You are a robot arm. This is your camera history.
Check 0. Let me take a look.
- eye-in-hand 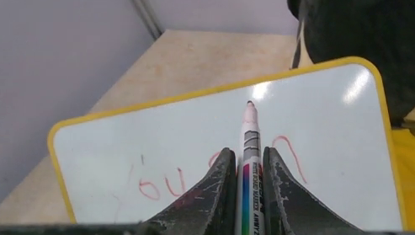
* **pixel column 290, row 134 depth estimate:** 13.3 in
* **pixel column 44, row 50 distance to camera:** 33.1 in
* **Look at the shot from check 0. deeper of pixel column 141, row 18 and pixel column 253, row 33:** Pixel column 141, row 18
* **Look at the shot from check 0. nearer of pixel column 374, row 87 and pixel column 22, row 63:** Pixel column 374, row 87
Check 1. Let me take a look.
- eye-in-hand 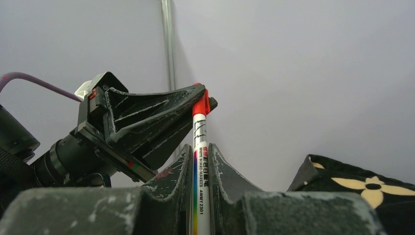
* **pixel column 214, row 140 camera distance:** 35.0 in
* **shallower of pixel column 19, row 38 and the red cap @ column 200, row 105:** The red cap @ column 200, row 105
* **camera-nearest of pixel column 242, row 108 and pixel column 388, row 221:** Pixel column 388, row 221
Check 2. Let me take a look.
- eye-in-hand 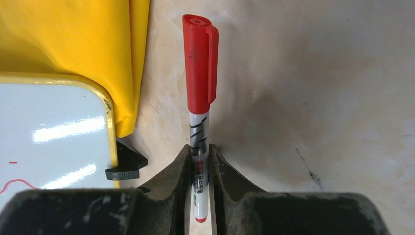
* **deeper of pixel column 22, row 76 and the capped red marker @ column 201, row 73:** Pixel column 22, row 76
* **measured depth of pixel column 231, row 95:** 4.8 in
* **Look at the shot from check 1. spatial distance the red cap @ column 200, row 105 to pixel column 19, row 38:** 24.8 in
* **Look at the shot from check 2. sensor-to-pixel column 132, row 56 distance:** 5.5 in
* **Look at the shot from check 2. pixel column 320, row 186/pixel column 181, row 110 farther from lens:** Pixel column 181, row 110
